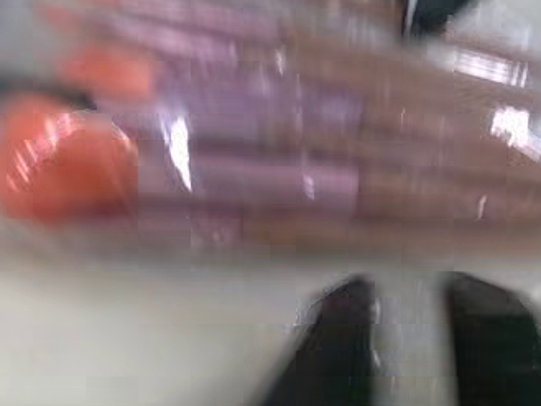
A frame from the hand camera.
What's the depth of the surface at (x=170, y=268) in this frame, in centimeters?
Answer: 11.6
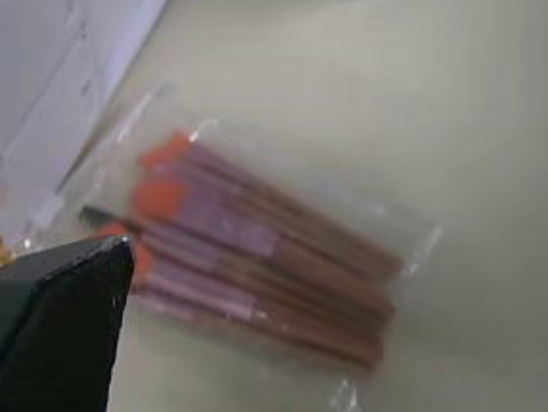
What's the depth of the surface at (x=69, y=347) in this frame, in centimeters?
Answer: 8.0
